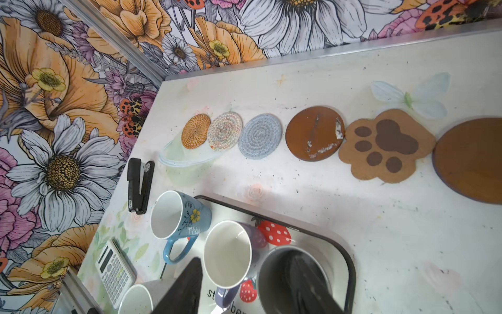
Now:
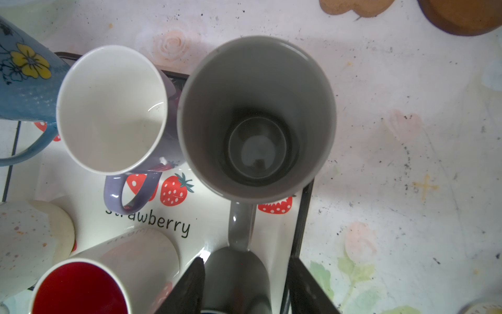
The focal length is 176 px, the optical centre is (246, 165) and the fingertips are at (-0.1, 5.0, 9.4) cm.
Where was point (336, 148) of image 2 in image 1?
[372, 287]
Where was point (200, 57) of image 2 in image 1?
[270, 201]
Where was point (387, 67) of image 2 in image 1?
[414, 222]
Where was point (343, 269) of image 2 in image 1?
out of view
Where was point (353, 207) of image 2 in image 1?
out of view
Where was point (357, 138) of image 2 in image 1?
[393, 281]
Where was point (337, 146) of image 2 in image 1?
[373, 285]
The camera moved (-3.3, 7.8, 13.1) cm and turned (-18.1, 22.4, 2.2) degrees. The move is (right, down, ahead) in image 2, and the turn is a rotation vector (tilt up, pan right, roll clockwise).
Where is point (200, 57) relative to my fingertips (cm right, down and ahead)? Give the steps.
Match in image 1: (270, 201)
Lens distortion: small, but non-square pixels can throw off triangulation
Estimated depth ≈ 21.5 cm
Right of the camera ≈ -5.5 cm
Down from the camera ≈ -12.5 cm
From the fingertips = (right, down, depth) − fingertips = (-5.5, -12.5, 21.5) − (-0.1, 5.0, 9.4) = (-5.4, -17.5, 12.1) cm
Is that point where the fingertips would close? no
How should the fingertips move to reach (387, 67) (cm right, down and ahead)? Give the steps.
Match in image 1: (414, 222)
Lens distortion: small, but non-square pixels can throw off triangulation
Estimated depth ≈ 19.6 cm
Right of the camera ≈ 15.8 cm
Down from the camera ≈ -10.3 cm
From the fingertips = (right, down, depth) − fingertips = (15.8, -10.3, 19.6) − (-0.1, 5.0, 9.4) = (15.9, -15.3, 10.2) cm
Is that point where the fingertips would close? no
